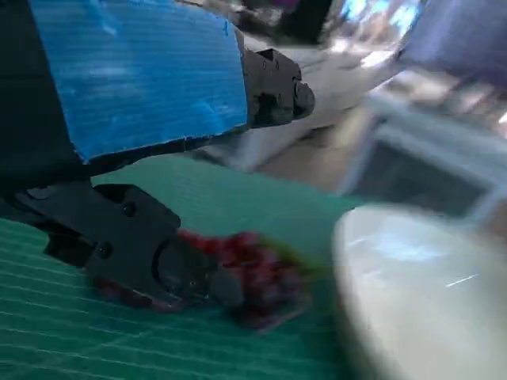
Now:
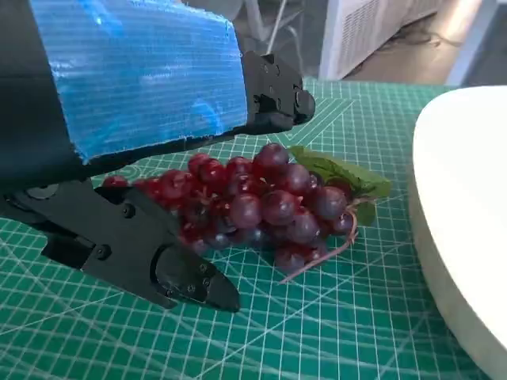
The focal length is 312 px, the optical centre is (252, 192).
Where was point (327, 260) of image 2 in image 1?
[275, 323]
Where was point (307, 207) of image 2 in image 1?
[271, 280]
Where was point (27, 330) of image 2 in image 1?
out of view
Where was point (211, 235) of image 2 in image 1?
hidden
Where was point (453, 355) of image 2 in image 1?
out of view
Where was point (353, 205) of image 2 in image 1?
[298, 282]
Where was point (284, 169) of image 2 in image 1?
[259, 251]
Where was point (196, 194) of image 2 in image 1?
hidden
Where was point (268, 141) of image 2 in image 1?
[225, 220]
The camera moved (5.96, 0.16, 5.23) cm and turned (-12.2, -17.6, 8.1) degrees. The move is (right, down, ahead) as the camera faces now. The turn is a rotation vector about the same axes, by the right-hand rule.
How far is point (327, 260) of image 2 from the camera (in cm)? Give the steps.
Same point in image 1: (275, 323)
Lens distortion: small
With the camera's turn undone = (275, 323) rotated by (12.2, 17.6, -8.1) degrees = (387, 246)
Disparity in x = 387 − 327 = 60 px
Pixels from centre = 387 − 252 = 135 px
Depth = (focal length × move right − pixels from centre × move ahead) ÷ disparity = (312 × 5.96 − 135 × 5.23) ÷ 60 = (1859.52 − 706.05) ÷ 60 = 1153.47 ÷ 60 = 19.2 cm
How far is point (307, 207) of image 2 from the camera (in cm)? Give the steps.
Same point in image 1: (271, 280)
Lens distortion: small
With the camera's turn undone = (271, 280) rotated by (12.2, 17.6, -8.1) degrees = (378, 204)
Disparity in x = 378 − 307 = 71 px
Pixels from centre = 378 − 252 = 126 px
Depth = (focal length × move right − pixels from centre × move ahead) ÷ disparity = (312 × 5.96 − 126 × 5.23) ÷ 71 = (1859.52 − 658.98) ÷ 71 = 1200.54 ÷ 71 = 16.9 cm
